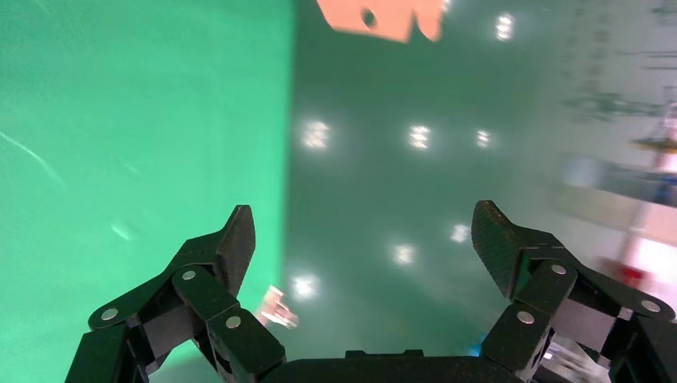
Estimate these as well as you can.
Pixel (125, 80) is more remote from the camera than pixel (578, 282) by 0.103 m.
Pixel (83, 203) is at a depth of 0.209 m.
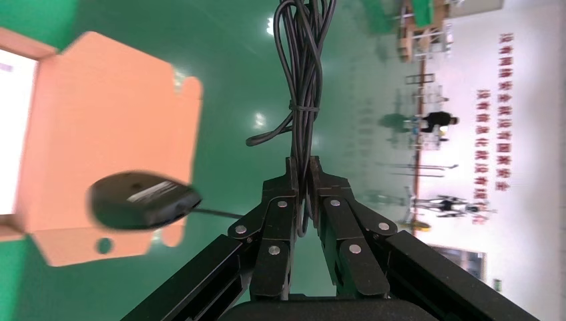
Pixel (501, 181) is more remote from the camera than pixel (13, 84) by 3.476 m.
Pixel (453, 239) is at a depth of 4.092 m.
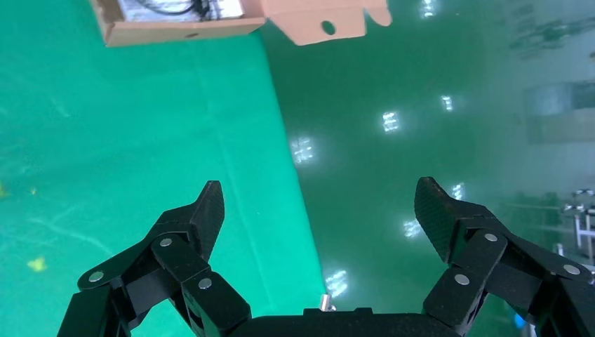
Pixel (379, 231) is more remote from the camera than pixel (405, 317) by 0.463 m.
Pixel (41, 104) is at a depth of 0.300 m.
